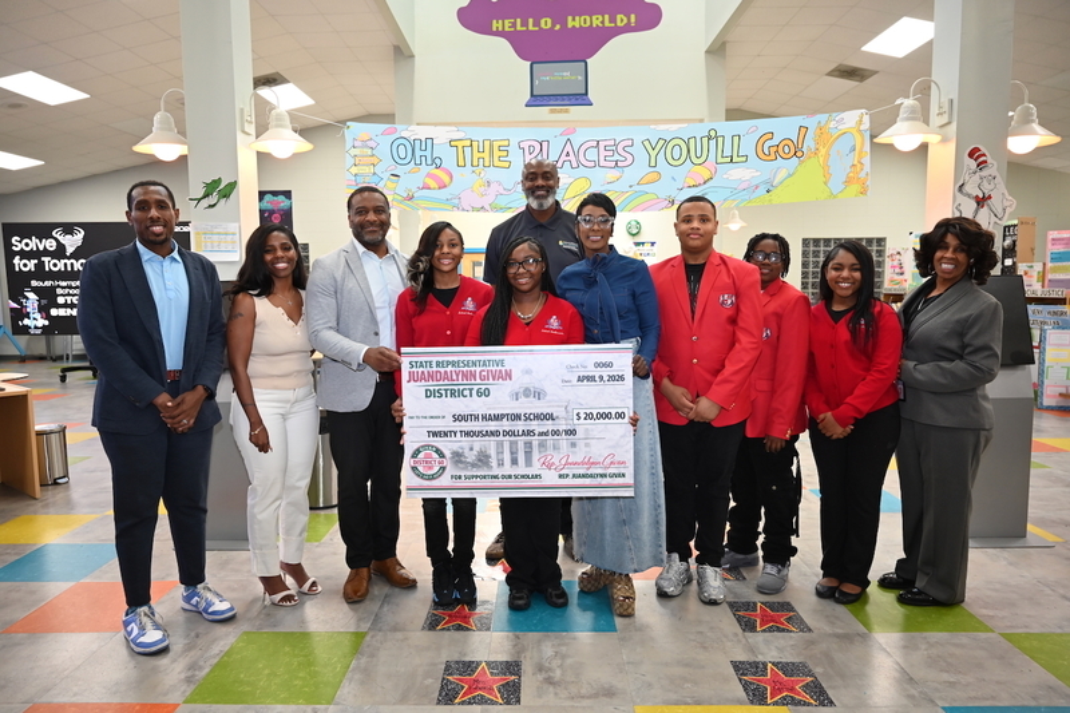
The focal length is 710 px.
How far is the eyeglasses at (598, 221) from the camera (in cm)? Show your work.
Edges: (576, 221), (614, 222)
True size across the line of sight ≈ 14.9 cm
Apparent size = sqrt((614 - 576)^2 + (222 - 221)^2) = 38 px
Depth = focal length * true size / apparent size = 710 * 14.9 / 38 = 278.4 cm
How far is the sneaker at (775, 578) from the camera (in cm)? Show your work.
Edges: (758, 578), (788, 578)
True size across the line of sight ≈ 13.2 cm
Apparent size = 788 - 758 = 30 px
Depth = focal length * true size / apparent size = 710 * 13.2 / 30 = 312.4 cm
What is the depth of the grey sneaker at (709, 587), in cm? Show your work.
Edges: (711, 566), (711, 604)
True size across the line of sight ≈ 17.2 cm
Apparent size = 604 - 566 = 38 px
Depth = focal length * true size / apparent size = 710 * 17.2 / 38 = 321.4 cm
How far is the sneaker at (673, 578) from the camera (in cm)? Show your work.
Edges: (673, 553), (673, 597)
True size across the line of sight ≈ 19.0 cm
Apparent size = 597 - 553 = 44 px
Depth = focal length * true size / apparent size = 710 * 19.0 / 44 = 306.6 cm
